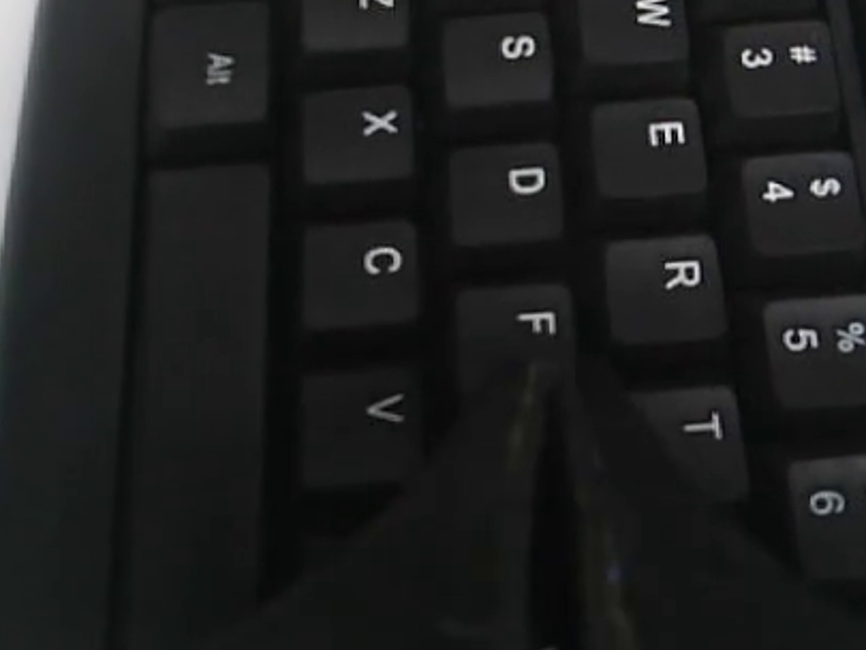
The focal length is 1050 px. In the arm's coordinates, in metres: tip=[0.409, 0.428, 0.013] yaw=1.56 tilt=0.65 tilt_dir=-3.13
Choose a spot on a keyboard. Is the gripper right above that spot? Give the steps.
Keyboard: pixel (499, 48)
Going straight down, the gripper lands at: (549, 492)
Error right in the picture ≈ -0.008 m
Error up in the picture ≈ 0.058 m
Picture right, in the arm's axes = (cos(yaw), sin(yaw)) = (cos(1.56), sin(1.56)) = (0.011, 1.000)
Picture up, in the arm's axes = (-sin(yaw), cos(yaw)) = (-1.000, 0.011)
Move = error right × picture right + error up × picture up = -0.008 × (0.011, 1.000) + 0.058 × (-1.000, 0.011) = (-0.058, -0.007) m
Goal = tip + move = (0.409, 0.428) + (-0.058, -0.007) = (0.351, 0.421) m
Distance to move = √((-0.058)² + (-0.007)²) = 0.058 m
Lined up (within 0.02 m)? 0.058 ≥ 0.02, so no
